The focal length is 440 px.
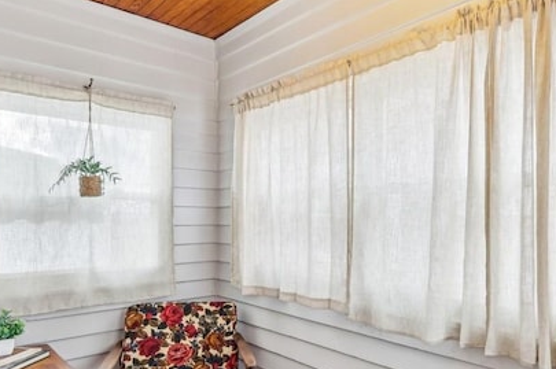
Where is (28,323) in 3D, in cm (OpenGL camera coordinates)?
(-140, -79, -252)

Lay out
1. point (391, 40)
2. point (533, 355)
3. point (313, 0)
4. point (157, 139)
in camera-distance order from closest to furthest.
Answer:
point (533, 355) → point (391, 40) → point (313, 0) → point (157, 139)

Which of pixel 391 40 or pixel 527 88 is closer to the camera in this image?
pixel 527 88

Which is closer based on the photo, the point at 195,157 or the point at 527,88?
the point at 527,88

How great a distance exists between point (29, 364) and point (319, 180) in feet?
5.45

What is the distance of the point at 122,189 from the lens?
9.35 feet

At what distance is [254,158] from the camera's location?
110 inches

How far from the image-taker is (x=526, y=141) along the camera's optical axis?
143cm

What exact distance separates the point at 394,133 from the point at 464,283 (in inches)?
28.2

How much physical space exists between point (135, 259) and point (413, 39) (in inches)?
82.4

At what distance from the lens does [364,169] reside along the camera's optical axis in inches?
81.1

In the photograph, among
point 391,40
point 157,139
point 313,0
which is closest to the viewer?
point 391,40

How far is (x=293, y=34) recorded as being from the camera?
105 inches

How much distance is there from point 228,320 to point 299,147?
120cm

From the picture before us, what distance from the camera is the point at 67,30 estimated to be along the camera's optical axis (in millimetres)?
2788

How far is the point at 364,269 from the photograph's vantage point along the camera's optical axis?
200 centimetres

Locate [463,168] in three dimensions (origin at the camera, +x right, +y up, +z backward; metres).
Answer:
(0.72, 0.06, -1.65)

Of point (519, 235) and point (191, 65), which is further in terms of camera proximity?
point (191, 65)

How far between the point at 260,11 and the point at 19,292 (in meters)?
2.19

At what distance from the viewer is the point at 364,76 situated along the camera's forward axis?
6.93 ft

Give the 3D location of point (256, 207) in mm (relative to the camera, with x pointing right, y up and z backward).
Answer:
(-131, -152, -2759)

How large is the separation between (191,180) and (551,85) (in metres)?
2.34

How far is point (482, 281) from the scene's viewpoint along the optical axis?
5.03 ft
